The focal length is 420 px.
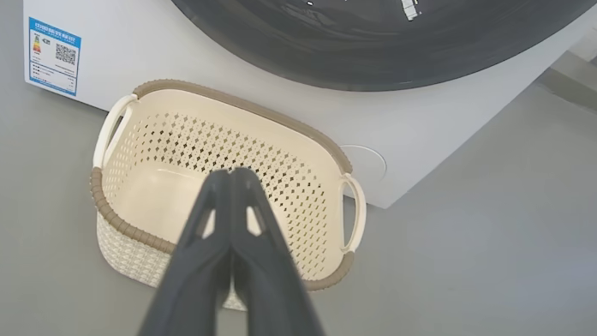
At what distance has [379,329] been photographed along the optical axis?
57.7 cm

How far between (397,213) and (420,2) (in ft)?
1.304

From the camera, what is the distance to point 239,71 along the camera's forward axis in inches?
19.34

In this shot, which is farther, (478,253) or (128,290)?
(478,253)

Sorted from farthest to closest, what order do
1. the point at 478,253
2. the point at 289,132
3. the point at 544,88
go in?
1. the point at 544,88
2. the point at 478,253
3. the point at 289,132

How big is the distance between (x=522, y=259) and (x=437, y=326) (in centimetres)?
27.8

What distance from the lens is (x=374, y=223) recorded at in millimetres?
691

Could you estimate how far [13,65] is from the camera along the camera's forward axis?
531 mm

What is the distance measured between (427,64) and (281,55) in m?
0.149

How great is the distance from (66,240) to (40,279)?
1.92 inches

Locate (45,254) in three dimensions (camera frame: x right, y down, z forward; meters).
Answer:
(-0.270, 0.094, 0.432)

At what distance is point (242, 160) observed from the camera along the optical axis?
22.61 inches

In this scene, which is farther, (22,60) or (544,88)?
(544,88)

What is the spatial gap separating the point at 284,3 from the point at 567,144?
1.085 metres

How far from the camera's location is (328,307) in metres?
0.561

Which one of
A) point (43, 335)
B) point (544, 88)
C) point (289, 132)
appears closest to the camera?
point (43, 335)

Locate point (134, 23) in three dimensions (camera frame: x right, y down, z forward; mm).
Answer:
(-185, -163, 440)

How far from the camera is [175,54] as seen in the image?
0.471 meters

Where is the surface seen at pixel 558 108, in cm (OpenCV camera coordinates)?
(77.9, -18.5, 134.9)

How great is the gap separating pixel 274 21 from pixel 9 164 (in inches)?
14.05

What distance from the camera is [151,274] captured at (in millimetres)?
421

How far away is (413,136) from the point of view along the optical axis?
57.4 cm

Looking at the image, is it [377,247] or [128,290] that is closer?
[128,290]
